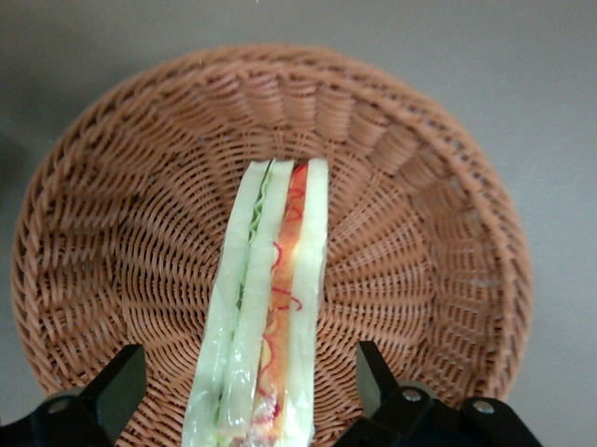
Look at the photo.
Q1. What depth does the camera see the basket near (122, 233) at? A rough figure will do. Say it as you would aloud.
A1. two hundred forty-four millimetres

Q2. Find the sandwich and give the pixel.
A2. (266, 308)

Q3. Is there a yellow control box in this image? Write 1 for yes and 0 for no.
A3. 0

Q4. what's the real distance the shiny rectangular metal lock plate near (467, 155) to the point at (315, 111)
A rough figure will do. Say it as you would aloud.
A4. no shiny rectangular metal lock plate in view

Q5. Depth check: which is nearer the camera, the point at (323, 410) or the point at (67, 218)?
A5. the point at (67, 218)

